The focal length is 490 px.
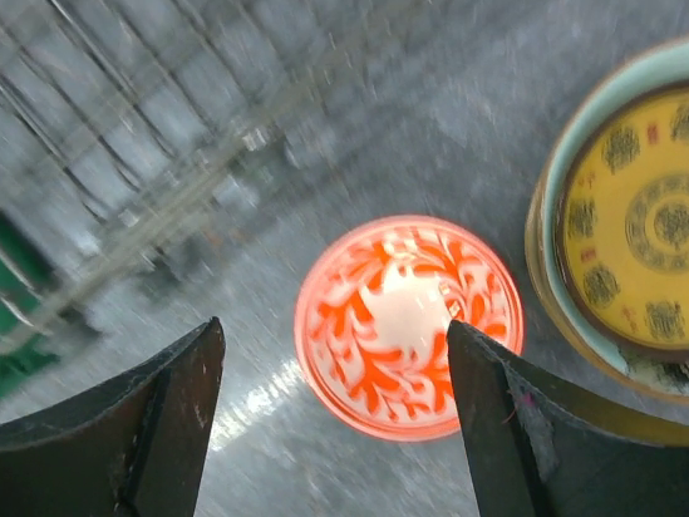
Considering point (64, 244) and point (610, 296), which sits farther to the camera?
point (64, 244)

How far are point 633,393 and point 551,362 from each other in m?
0.056

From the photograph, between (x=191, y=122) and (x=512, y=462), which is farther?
(x=191, y=122)

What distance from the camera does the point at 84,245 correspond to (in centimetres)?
30.4

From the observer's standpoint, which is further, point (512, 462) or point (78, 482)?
point (512, 462)

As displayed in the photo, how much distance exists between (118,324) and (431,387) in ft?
0.648

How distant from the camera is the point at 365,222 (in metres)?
0.300

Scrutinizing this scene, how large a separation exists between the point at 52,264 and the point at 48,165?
0.061m

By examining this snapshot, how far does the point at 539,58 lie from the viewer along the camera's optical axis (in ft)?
0.946

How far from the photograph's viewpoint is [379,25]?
288 millimetres

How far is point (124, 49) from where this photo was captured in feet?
0.960

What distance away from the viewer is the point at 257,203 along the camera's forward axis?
300 millimetres

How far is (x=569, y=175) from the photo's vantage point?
0.853 feet

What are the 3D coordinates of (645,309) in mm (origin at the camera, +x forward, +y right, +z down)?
(275, 170, 29)

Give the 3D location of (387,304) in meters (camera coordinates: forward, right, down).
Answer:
(0.289, 0.025, 0.027)

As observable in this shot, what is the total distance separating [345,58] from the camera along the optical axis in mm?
290

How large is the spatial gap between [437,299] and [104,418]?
228 mm

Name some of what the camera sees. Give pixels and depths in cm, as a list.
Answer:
- bowl [411,321]: 29.0 cm
- yellow-and-dark patterned plate [677,216]: 27.0 cm
- pale teal plate [570,178]: 26.0 cm
- rack [132,154]: 29.9 cm
